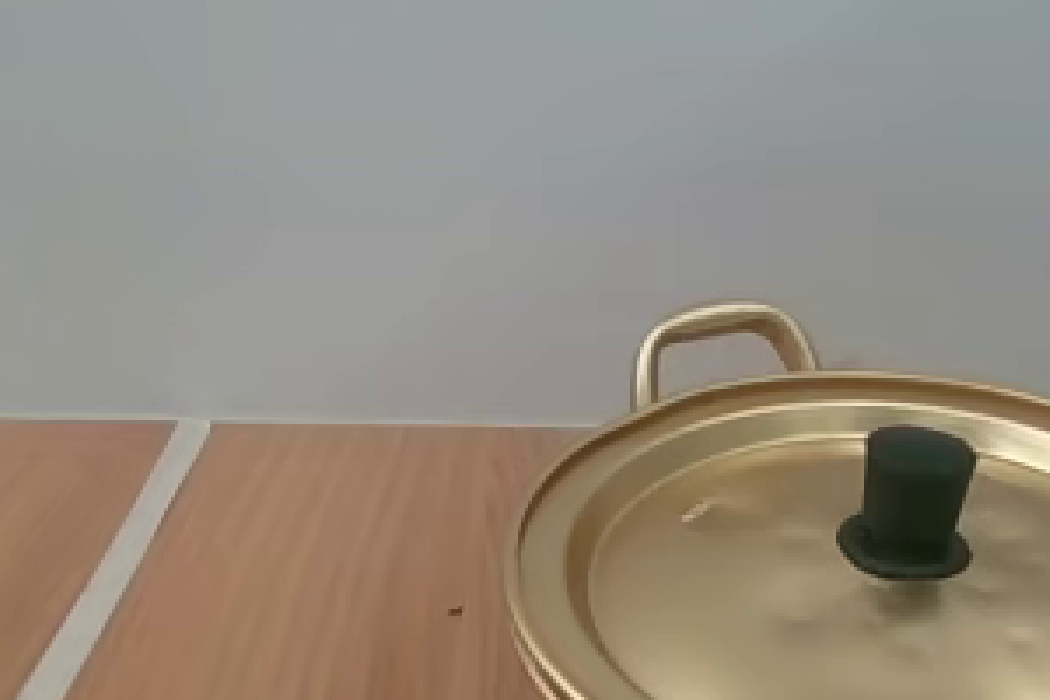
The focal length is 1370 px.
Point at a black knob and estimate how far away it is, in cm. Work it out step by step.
Position in the image: (908, 502)
Edge pixels: (903, 580), (909, 426)
Span in pixels = √((909 − 903)² + (580 − 426)²) = 154 px
Real span ≈ 3.2 cm
Depth = focal length × real span ÷ span in pixels = 1370 × 3.2 ÷ 154 = 28.5 cm
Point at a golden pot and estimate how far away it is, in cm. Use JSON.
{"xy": [918, 691], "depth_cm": 25.5}
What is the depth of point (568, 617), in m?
0.273
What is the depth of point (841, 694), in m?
0.255
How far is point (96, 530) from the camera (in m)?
0.431
